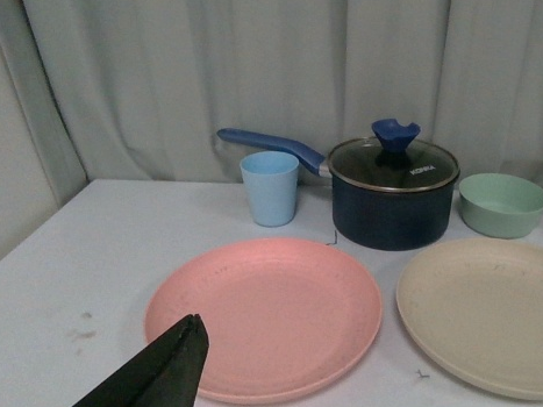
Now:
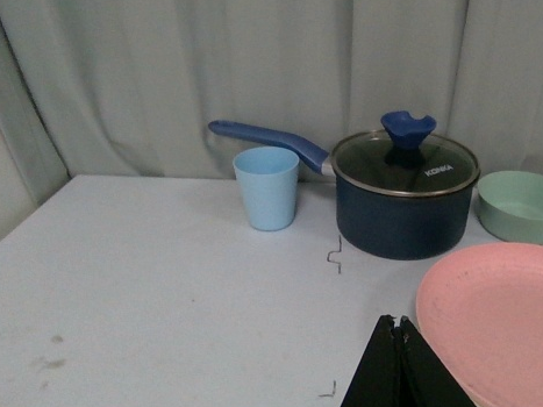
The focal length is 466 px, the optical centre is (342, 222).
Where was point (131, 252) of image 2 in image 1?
[148, 245]
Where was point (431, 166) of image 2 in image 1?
[416, 167]
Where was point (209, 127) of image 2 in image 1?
[218, 134]
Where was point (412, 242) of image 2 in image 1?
[399, 234]
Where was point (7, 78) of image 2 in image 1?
[39, 90]
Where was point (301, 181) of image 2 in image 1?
[301, 184]
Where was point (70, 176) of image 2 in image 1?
[89, 180]
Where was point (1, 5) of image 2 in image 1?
[37, 26]
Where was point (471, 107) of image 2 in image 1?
[452, 116]
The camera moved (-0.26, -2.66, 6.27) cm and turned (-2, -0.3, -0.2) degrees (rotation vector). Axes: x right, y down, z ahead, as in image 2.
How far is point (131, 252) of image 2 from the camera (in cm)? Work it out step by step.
Same point in image 1: (148, 245)
Lens distortion: small
With the camera's turn undone = (148, 245) rotated by (2, 0.3, 0.2) degrees = (151, 228)
Shift in y = 228 - 252 = -24 px
Pixels from centre = 228 - 222 = 6 px
Depth = (focal length * move down - pixels from centre * move ahead) / shift = (466 * (-2.66) - 6 * 6.27) / (-24) = (-1239.56 - 37.62) / (-24) = -1277.18 / (-24) = 53.2 cm
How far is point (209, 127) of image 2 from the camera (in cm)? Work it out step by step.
Same point in image 1: (218, 134)
Lens distortion: small
With the camera's turn undone = (218, 134) rotated by (2, 0.3, 0.2) degrees = (220, 117)
Shift in x = 220 - 209 = 11 px
Pixels from centre = 220 - 342 = -122 px
Depth = (focal length * move right - pixels from centre * move ahead) / shift = (466 * (-0.26) - (-122) * 6.27) / 11 = (-121.16 - (-764.94)) / 11 = 643.78 / 11 = 58.5 cm
